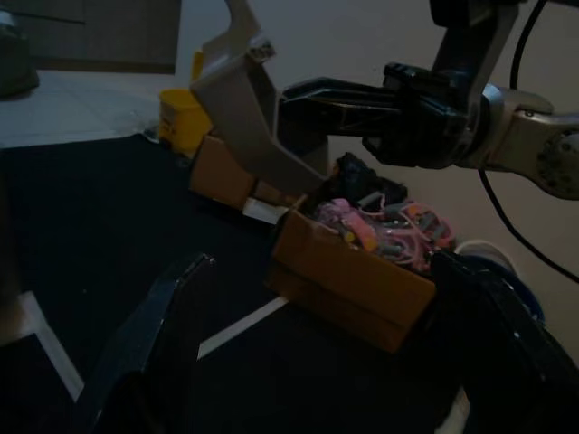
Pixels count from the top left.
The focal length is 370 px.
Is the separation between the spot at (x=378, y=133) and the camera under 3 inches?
Nope
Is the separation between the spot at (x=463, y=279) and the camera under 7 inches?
Yep
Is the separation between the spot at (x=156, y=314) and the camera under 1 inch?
Nope
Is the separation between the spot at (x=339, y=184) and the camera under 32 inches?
Nope
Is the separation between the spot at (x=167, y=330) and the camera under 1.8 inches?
Nope
